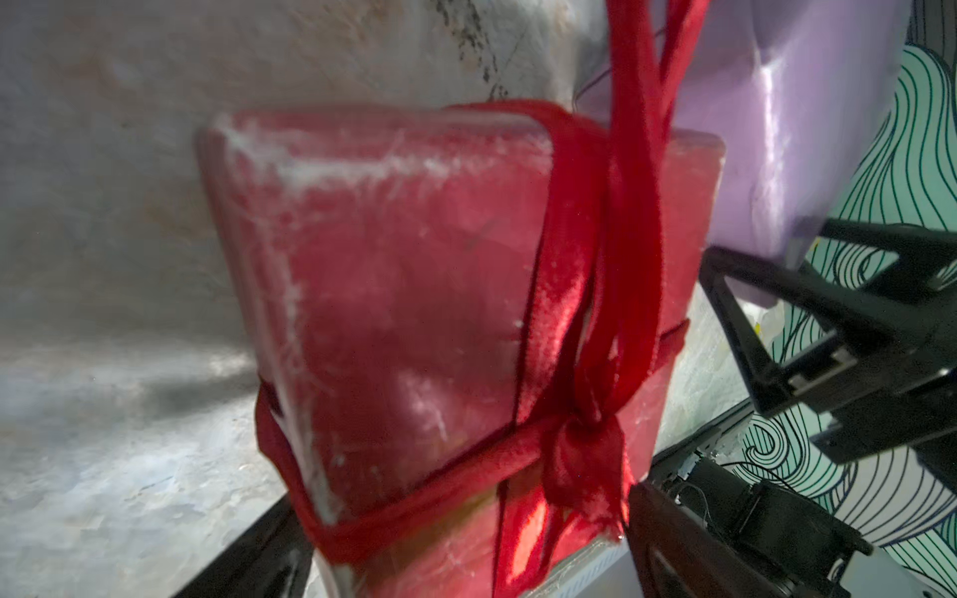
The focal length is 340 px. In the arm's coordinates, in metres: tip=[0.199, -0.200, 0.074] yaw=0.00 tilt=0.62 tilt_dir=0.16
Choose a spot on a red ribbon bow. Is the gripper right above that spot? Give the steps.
Red ribbon bow: at (599, 247)
Going straight down, the gripper lands at: (382, 378)
Offset right in the picture ≈ 0.024 m
Offset up in the picture ≈ 0.066 m
Picture right, in the arm's axes = (cos(yaw), sin(yaw)) = (cos(0.00), sin(0.00)) = (1.000, 0.000)
Picture up, in the arm's axes = (-sin(yaw), cos(yaw)) = (0.000, 1.000)
Move = offset right · picture right + offset up · picture up = 0.024 · (1.000, 0.000) + 0.066 · (0.000, 1.000) = (0.024, 0.066) m
New position = tip + move = (0.199, -0.200) + (0.024, 0.066) = (0.223, -0.134) m
Length of the move = √(0.024² + 0.066²) = 0.070 m
Lined up (within 0.02 m)? 0.070 ≥ 0.02, so no
